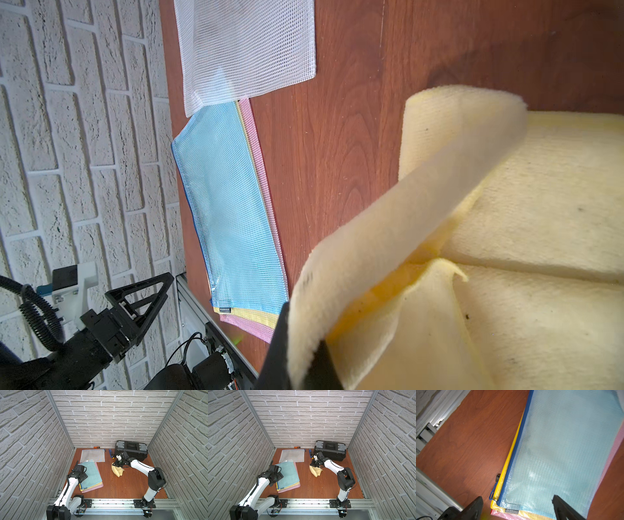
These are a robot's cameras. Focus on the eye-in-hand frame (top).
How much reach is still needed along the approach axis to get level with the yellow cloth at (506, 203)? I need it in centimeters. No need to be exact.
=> ~5 cm
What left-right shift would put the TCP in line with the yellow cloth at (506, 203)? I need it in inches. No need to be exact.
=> 5 in to the right
